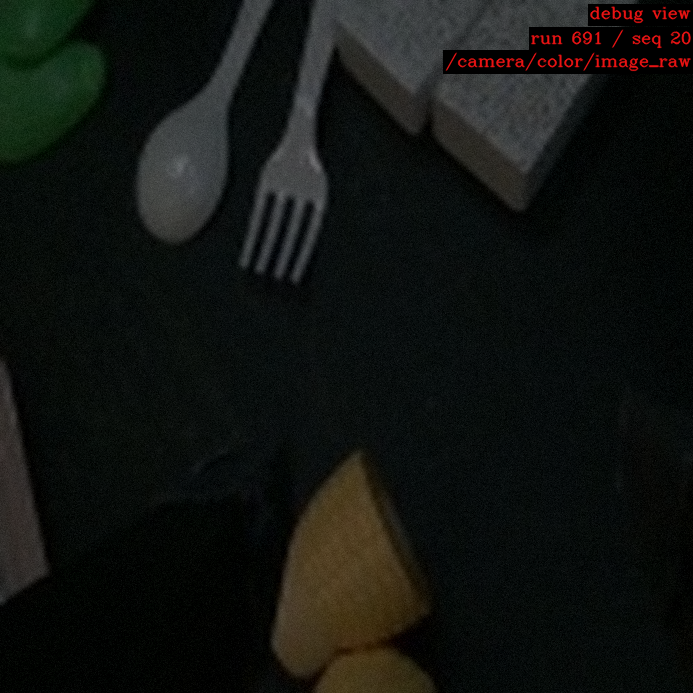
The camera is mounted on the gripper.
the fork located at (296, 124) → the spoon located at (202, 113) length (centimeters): 3.2
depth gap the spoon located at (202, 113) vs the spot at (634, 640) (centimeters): 6.0
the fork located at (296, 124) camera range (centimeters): 29.2
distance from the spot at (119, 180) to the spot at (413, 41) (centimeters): 10.5
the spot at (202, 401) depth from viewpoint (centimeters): 27.4
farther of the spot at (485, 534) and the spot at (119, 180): spot at (119, 180)
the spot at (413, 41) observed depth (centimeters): 27.9
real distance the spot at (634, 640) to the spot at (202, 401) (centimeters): 13.8
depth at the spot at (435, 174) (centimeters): 28.5
